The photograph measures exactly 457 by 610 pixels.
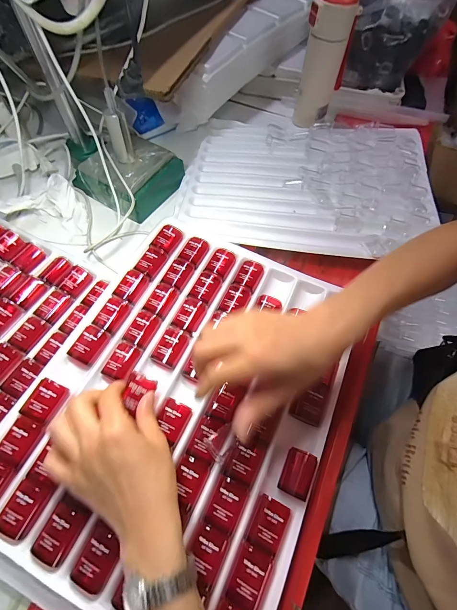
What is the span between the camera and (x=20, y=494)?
0.892 ft

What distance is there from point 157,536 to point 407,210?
511 millimetres

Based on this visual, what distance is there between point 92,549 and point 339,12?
2.458 ft

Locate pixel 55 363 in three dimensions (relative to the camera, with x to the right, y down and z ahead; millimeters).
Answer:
(-199, 68, 347)

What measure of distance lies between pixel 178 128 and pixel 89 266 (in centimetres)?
34.8

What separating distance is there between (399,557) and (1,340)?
500 millimetres

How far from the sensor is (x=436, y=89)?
67.0 centimetres

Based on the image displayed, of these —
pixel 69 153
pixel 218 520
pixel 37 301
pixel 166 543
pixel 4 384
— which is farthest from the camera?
pixel 69 153

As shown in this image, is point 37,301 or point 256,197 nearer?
point 37,301

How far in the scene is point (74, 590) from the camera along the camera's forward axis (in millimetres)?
248

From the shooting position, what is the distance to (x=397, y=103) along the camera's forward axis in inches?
24.01

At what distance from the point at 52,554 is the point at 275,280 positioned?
1.185 feet

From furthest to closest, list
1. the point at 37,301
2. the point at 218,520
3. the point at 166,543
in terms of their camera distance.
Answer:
the point at 37,301 > the point at 218,520 > the point at 166,543

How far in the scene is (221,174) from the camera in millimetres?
513

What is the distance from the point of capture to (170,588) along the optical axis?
19.3 centimetres

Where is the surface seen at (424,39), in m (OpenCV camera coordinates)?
(0.384, -0.521, 0.591)

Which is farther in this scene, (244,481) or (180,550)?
(244,481)

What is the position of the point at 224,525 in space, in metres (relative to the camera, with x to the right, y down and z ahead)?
(-0.003, 0.196, 0.267)

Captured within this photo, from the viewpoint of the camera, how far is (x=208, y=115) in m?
0.563

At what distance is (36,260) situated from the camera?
423 millimetres

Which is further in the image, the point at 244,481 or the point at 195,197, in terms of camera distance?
the point at 195,197

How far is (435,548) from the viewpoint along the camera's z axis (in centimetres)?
25.1

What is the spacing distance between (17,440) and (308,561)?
0.305m
